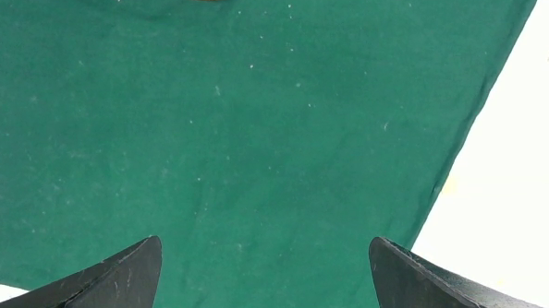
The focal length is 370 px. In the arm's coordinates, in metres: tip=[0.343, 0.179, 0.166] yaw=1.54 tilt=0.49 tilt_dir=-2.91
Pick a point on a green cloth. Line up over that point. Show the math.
Green cloth: at (280, 124)
Spot straight below the gripper: (292, 146)
Offset right in the image ~ -0.010 m
Offset up in the image ~ 0.017 m
Image right, in the arm's axes = (cos(yaw), sin(yaw)) = (cos(1.54), sin(1.54)) = (0.031, 1.000)
Image up, in the arm's axes = (-sin(yaw), cos(yaw)) = (-1.000, 0.031)
Move = offset right * image right + offset up * image up = -0.010 * (0.031, 1.000) + 0.017 * (-1.000, 0.031) = (-0.017, -0.009) m
Target = tip + move = (0.343, 0.179) + (-0.017, -0.009) = (0.326, 0.170) m
Length of the move = sqrt((-0.017)**2 + (-0.009)**2) = 0.019 m
Lined up to begin with (within 0.02 m)? 0.019 < 0.02, so yes
